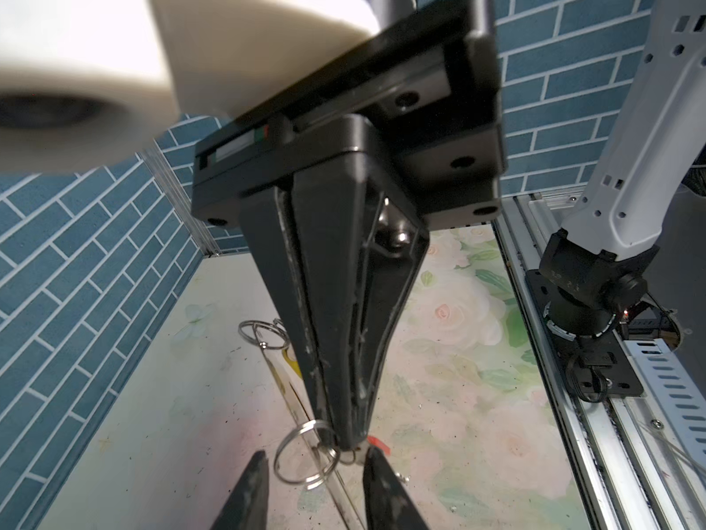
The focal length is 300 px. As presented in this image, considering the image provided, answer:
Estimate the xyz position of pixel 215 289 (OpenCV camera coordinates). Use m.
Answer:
(-0.336, 0.059, 0.679)

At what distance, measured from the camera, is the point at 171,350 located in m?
0.567

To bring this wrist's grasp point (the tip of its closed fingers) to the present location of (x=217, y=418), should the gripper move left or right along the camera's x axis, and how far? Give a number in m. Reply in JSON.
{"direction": "left", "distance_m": 0.209}

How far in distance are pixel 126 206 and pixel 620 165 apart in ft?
2.587

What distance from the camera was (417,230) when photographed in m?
0.107

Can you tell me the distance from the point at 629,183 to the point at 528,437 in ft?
0.878

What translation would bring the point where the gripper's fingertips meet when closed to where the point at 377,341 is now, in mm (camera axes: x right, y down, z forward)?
(21, -32, 17)

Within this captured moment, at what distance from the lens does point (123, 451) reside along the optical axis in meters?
0.426

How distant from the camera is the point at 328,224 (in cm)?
7.4

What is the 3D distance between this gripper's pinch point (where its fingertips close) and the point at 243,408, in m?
0.427

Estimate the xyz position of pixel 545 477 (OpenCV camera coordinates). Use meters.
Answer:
(0.208, 0.218, 0.339)

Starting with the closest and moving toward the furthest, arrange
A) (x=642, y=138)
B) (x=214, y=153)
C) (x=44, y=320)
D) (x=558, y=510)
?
(x=214, y=153) → (x=642, y=138) → (x=558, y=510) → (x=44, y=320)

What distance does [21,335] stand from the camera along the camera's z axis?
393 mm

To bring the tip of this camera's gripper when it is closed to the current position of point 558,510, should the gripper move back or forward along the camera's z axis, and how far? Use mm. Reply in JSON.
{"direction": "forward", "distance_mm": 228}

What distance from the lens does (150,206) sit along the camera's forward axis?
2.173ft

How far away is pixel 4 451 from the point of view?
1.156 ft

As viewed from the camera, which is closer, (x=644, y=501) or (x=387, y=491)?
(x=387, y=491)

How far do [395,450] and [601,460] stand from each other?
21.5 centimetres

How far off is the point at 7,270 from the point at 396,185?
61.8 cm

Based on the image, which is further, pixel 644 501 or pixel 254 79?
pixel 644 501

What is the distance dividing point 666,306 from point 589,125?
1.033ft

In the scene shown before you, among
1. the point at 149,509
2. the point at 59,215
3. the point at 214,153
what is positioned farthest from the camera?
the point at 59,215

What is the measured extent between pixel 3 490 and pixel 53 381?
148 mm

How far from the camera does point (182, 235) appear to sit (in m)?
0.753

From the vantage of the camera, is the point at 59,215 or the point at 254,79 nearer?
the point at 254,79

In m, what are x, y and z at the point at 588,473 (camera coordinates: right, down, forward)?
(0.247, 0.207, 0.335)

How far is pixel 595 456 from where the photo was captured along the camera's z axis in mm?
346
